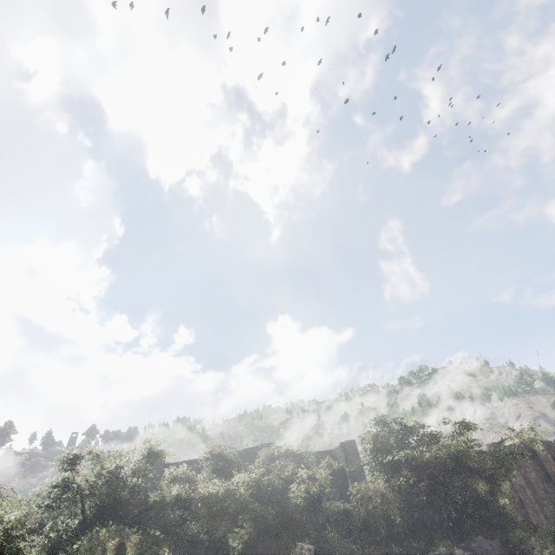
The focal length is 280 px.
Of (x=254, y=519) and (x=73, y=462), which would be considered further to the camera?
(x=254, y=519)

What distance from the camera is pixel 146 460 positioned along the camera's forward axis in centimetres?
1256

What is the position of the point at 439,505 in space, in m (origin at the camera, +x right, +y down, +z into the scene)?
(9.42, 13.25, 16.16)

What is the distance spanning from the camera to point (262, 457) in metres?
18.9

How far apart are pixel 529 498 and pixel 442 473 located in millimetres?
26063

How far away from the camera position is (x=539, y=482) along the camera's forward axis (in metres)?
30.2

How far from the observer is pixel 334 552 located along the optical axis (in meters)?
15.0

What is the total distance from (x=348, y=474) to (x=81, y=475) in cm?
2596

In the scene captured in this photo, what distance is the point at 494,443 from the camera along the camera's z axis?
32.3 metres

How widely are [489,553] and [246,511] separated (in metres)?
11.8

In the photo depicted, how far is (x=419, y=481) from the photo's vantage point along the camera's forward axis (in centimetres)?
1680

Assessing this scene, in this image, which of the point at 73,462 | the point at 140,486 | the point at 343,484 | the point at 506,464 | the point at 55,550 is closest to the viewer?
the point at 55,550

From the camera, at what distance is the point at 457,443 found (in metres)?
15.6

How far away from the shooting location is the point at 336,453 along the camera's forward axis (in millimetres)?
32656

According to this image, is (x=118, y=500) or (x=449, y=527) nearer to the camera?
(x=118, y=500)

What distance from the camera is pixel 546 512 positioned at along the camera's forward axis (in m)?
28.8

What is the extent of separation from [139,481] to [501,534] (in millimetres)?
18751

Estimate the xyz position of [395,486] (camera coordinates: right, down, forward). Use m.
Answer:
(6.60, 11.67, 15.47)

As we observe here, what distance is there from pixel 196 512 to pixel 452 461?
14.2m

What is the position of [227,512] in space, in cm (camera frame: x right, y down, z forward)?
(-224, 1059, 1248)

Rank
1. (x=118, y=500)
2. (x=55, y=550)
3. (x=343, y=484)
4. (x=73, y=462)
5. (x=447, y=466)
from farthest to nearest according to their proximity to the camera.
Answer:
(x=343, y=484) > (x=447, y=466) > (x=118, y=500) > (x=73, y=462) > (x=55, y=550)

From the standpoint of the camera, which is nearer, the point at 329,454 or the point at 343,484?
the point at 343,484

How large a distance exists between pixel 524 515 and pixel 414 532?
21671mm
